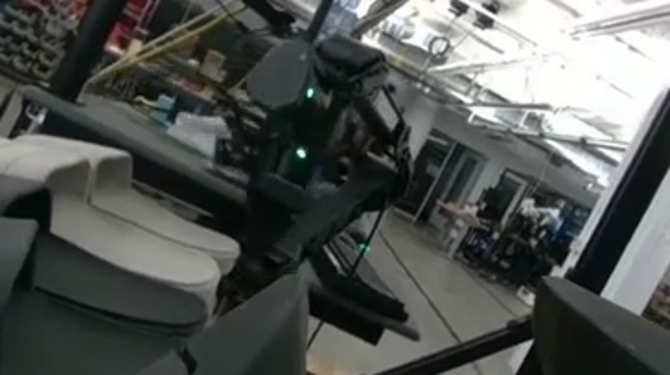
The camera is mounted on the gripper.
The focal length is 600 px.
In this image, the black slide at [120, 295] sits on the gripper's left.
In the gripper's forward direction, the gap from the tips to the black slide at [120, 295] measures 216 millimetres.
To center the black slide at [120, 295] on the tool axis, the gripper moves 159 millimetres left and 120 millimetres down.
